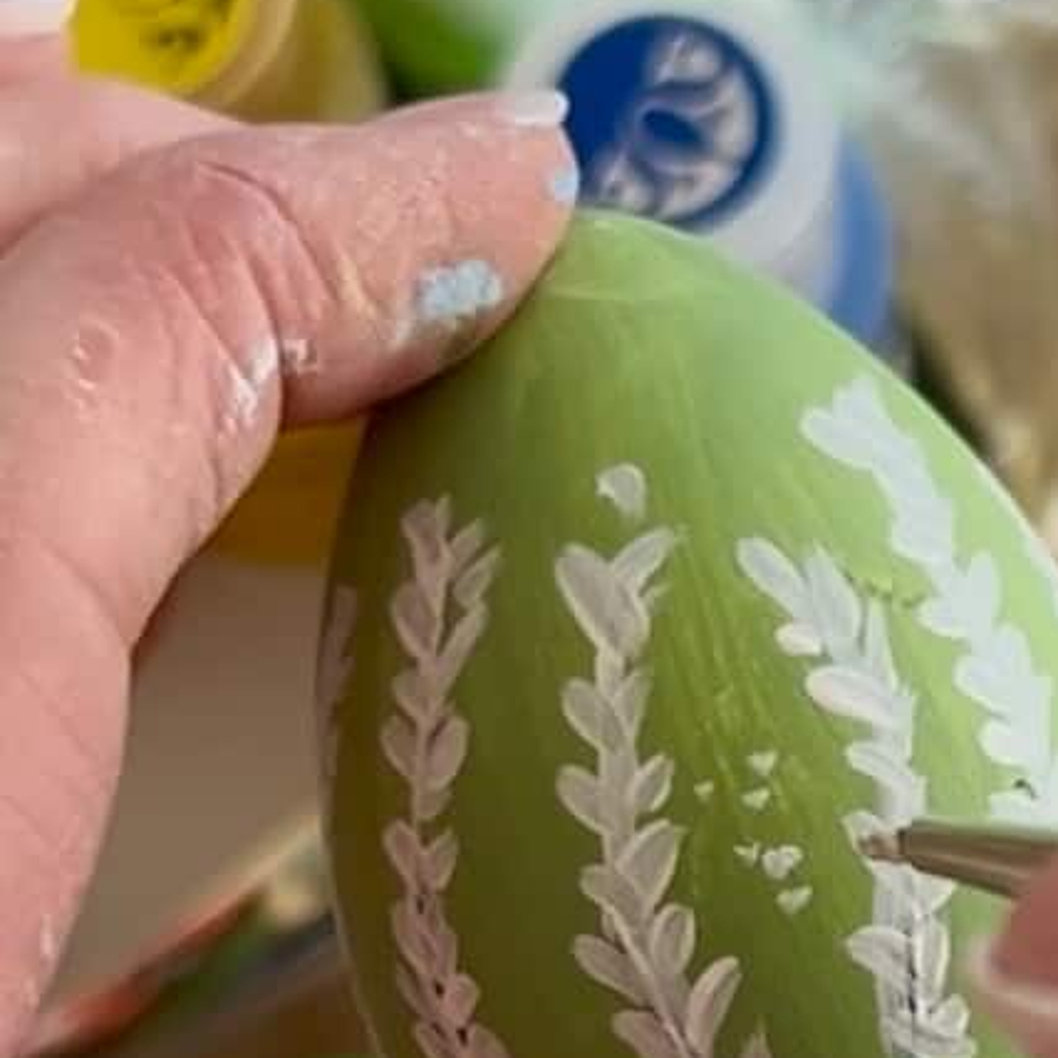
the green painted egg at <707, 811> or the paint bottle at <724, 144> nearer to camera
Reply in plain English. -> From the camera's viewpoint, the closer of the green painted egg at <707, 811> and the paint bottle at <724, 144> is the green painted egg.
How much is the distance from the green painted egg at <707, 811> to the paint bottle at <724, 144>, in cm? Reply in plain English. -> Measured point to point, the green painted egg at <707, 811> and the paint bottle at <724, 144> are 7.2 centimeters apart.
